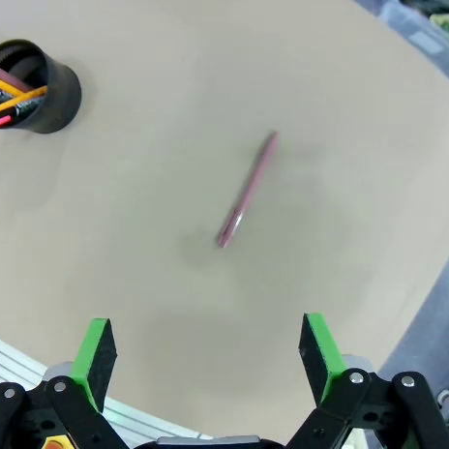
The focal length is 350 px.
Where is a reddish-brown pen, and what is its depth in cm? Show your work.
Pixel: (246, 190)
Opposite edges: (219, 247), (276, 131)
Size in pixels = √((276 − 219)² + (247 − 131)²) = 129 px
True size ≈ 14.2 cm
Distance = focal length × true size ÷ size in pixels = 350 × 14.2 ÷ 129 = 38.5 cm
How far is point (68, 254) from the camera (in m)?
0.387
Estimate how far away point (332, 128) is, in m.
0.372
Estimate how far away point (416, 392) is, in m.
0.080
